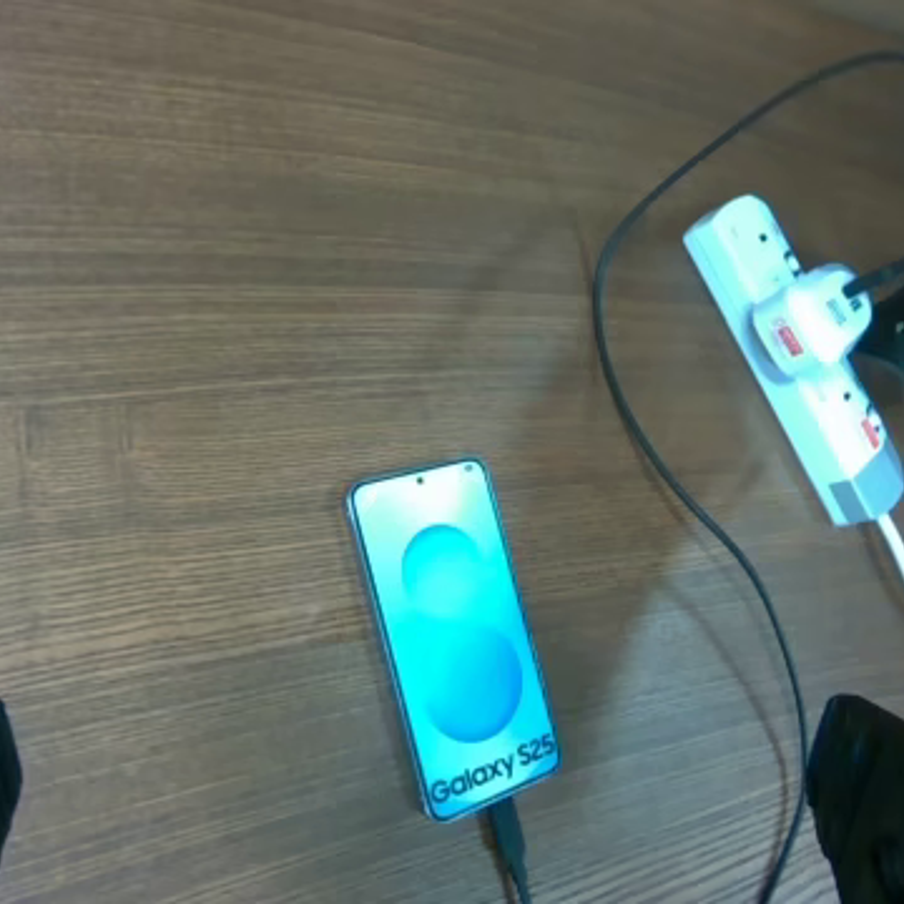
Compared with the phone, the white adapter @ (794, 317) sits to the right in the photo.
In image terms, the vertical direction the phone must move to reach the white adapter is up.
